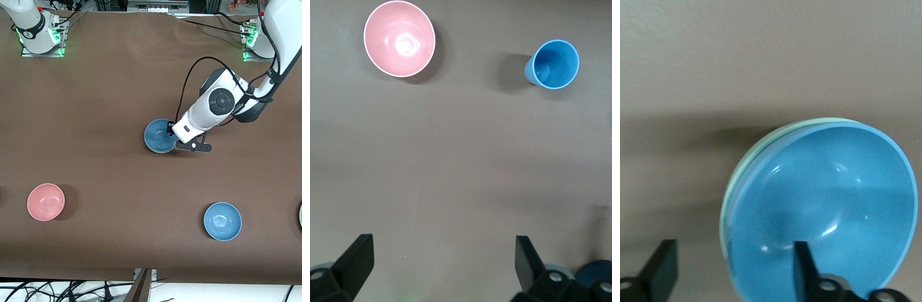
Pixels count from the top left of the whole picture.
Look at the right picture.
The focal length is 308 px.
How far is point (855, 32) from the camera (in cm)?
24.4
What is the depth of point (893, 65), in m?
0.258
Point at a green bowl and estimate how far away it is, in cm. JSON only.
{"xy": [725, 216], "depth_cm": 18.6}
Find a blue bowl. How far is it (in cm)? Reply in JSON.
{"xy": [831, 215], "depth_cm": 24.2}
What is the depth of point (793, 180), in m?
0.229
